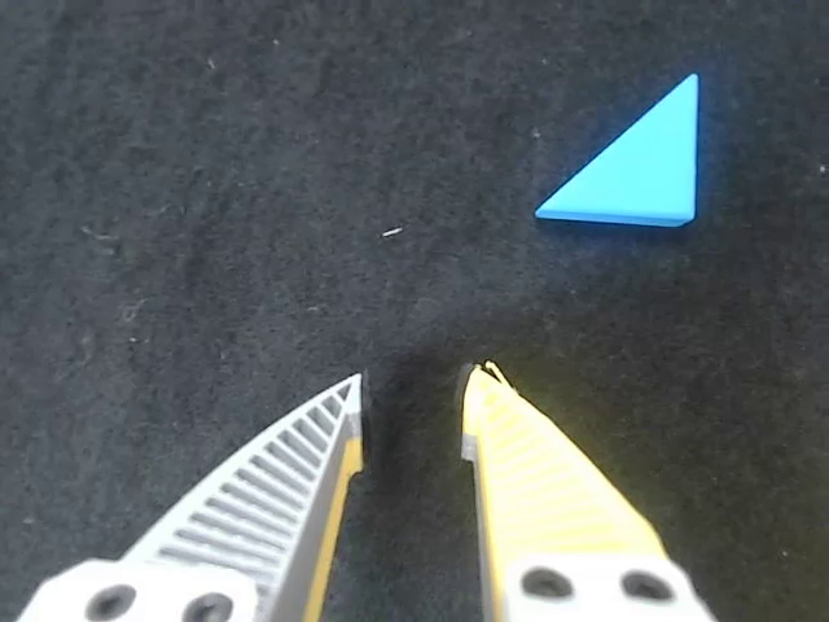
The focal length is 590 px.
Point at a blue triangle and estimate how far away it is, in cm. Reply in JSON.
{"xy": [641, 169], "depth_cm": 12.9}
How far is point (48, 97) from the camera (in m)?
0.133
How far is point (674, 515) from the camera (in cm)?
13.8
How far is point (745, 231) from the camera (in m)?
0.139
